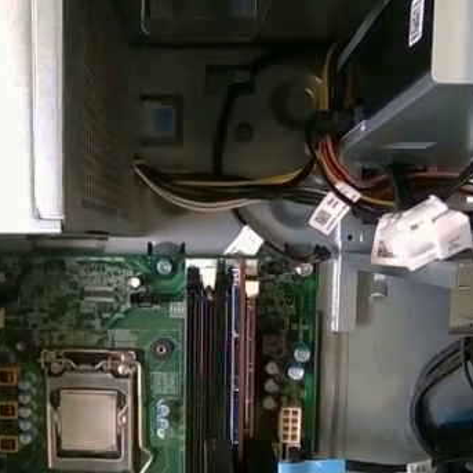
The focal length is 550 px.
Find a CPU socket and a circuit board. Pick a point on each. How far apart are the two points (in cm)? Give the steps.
CPU socket: pixel (94, 385), depth ≈ 28.6 cm
Circuit board: pixel (33, 368), depth ≈ 29.0 cm
Offset across the image ≈ 3.4 cm
Depth offset = 29.0 - 28.6 = 0.4 cm
Total distance = √(offset across the image² + depth offset²) = √(3.4² + 0.4²) = 3.4 cm
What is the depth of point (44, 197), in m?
0.139
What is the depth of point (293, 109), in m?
0.284
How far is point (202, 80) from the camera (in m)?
0.282
